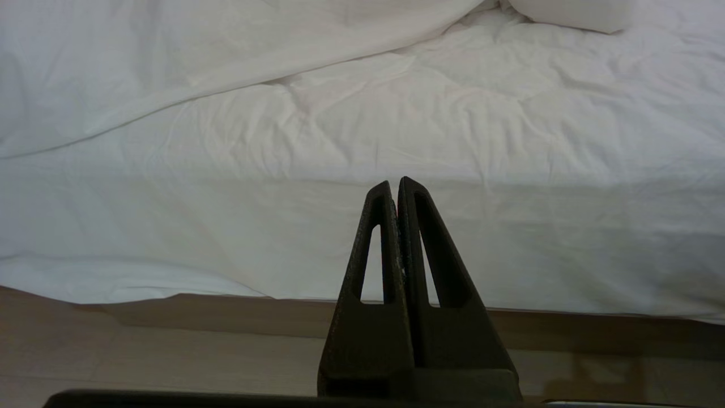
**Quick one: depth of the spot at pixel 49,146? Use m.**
Around 0.475 m

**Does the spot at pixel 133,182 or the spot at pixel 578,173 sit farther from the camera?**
The spot at pixel 133,182

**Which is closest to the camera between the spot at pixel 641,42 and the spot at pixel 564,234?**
The spot at pixel 564,234

